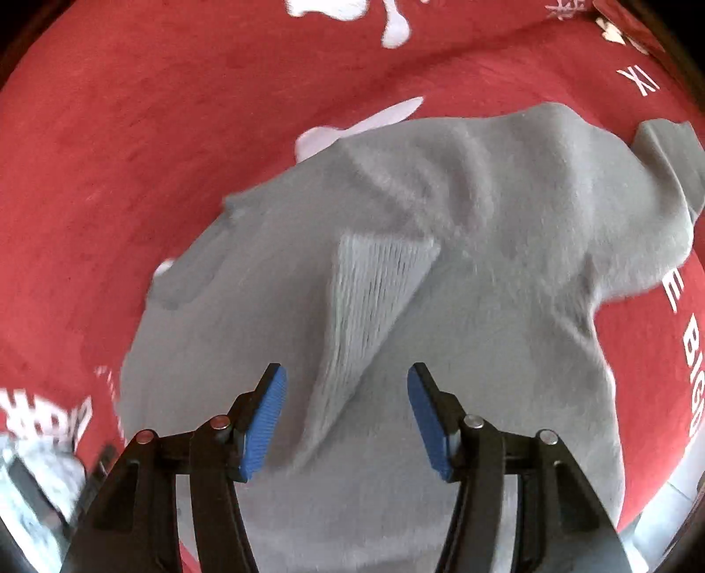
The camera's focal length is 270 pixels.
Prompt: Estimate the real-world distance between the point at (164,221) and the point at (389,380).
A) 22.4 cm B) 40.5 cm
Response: A) 22.4 cm

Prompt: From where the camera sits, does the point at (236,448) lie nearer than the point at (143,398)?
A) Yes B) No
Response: A) Yes

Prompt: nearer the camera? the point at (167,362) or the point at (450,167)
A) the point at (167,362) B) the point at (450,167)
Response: B) the point at (450,167)

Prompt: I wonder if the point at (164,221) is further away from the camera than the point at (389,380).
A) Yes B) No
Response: A) Yes

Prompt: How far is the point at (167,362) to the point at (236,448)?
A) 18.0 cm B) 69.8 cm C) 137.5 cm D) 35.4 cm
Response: A) 18.0 cm

